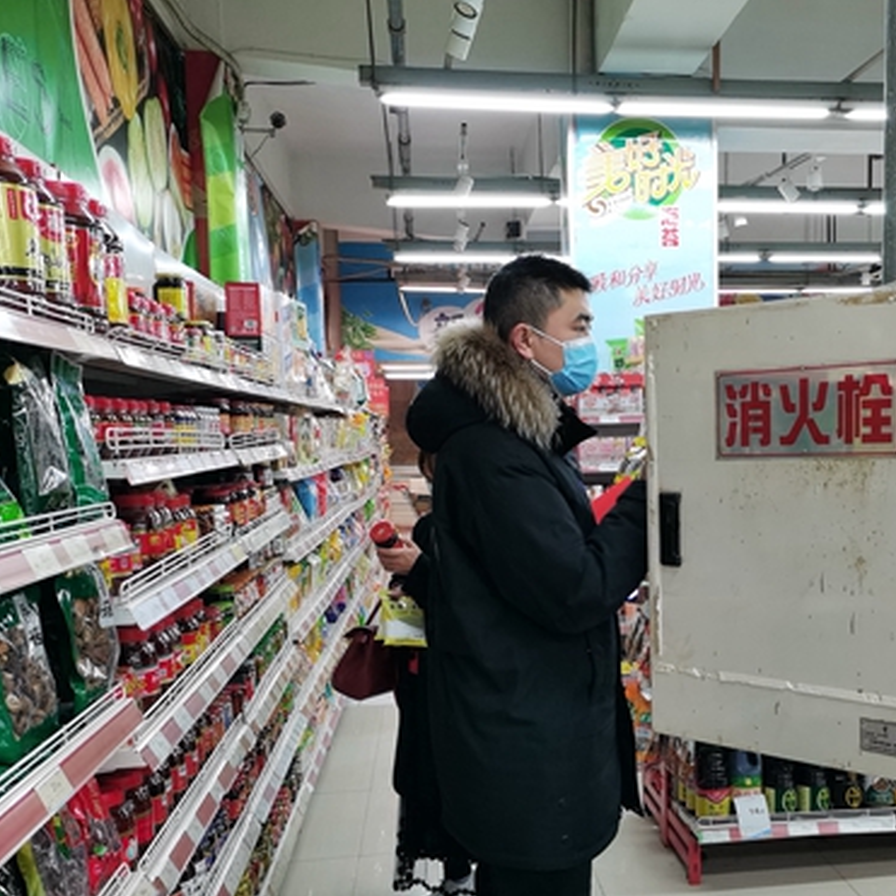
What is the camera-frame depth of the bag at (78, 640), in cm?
218.8
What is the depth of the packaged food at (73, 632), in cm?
218.8
